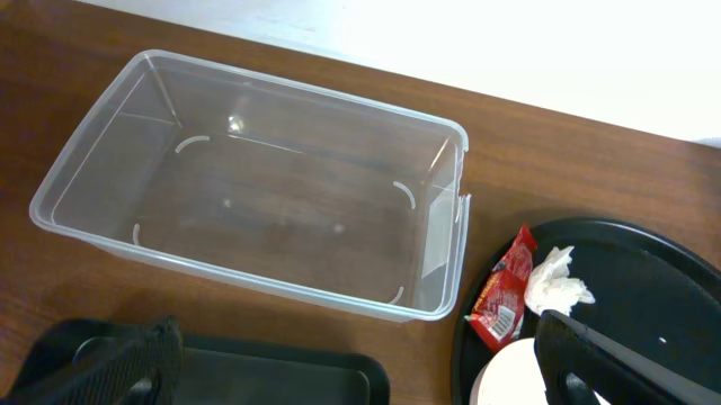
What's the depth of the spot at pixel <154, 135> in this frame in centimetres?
Roughly 37.8 centimeters.
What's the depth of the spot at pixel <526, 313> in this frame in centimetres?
Roughly 36.3 centimeters.
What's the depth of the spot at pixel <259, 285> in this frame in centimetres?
Roughly 27.3 centimeters.
